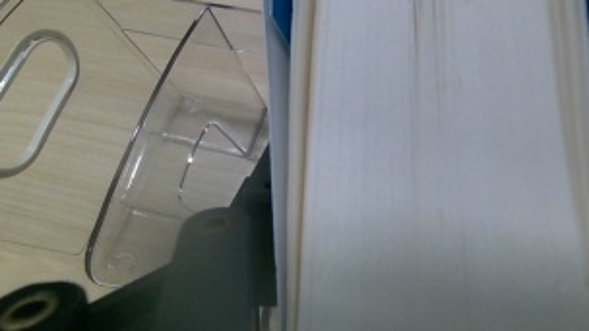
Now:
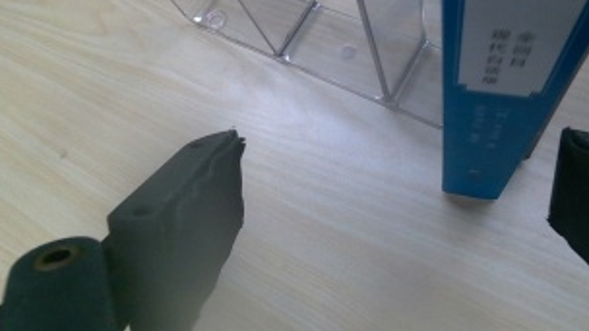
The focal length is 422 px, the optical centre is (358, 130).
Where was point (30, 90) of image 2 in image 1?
out of view
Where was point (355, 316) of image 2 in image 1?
out of view
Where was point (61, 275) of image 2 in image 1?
on the gripper
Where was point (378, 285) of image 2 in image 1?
out of view
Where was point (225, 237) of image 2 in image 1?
on the gripper
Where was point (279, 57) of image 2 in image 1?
hidden
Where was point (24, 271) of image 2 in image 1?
on the gripper
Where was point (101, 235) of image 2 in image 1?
out of view
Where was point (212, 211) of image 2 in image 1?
on the gripper
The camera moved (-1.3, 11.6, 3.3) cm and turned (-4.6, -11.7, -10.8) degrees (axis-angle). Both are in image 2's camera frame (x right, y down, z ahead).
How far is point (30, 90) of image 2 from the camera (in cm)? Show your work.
In image 1: out of view, so can't triangulate
Depth by eye ≈ 30.5 cm
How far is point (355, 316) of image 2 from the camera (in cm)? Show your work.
In image 1: out of view, so can't triangulate
Depth by eye ≈ 20.5 cm
